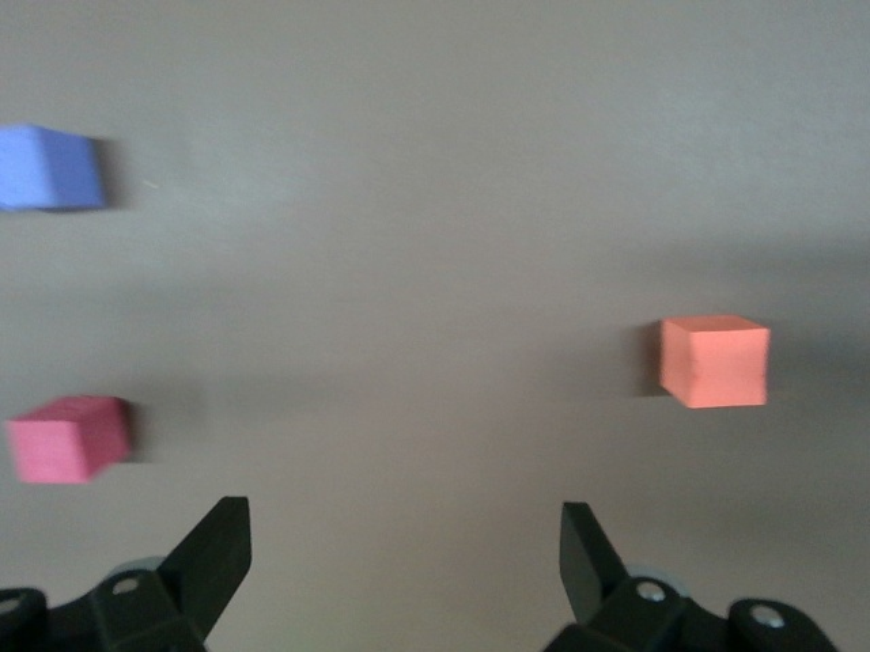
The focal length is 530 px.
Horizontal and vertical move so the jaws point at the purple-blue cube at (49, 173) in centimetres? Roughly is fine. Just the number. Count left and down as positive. 29, -16
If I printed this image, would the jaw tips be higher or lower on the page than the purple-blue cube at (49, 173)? lower
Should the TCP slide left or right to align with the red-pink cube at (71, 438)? left
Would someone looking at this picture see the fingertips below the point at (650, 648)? no
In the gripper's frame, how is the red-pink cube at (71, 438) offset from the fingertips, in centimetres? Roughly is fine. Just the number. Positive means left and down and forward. 31, 5, 28
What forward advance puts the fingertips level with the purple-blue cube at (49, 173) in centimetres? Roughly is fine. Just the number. 26
